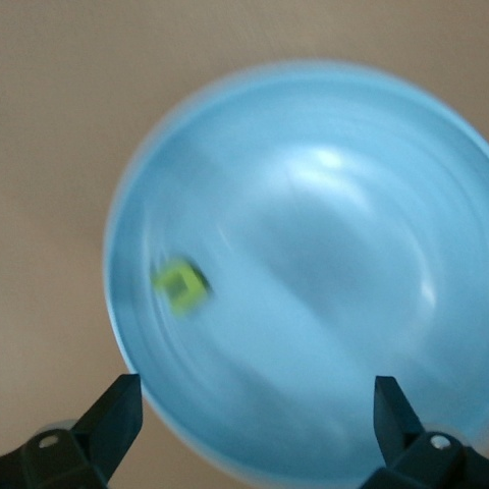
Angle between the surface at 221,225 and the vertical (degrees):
86
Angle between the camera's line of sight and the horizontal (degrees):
70
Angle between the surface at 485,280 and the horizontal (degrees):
26
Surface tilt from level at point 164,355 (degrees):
34
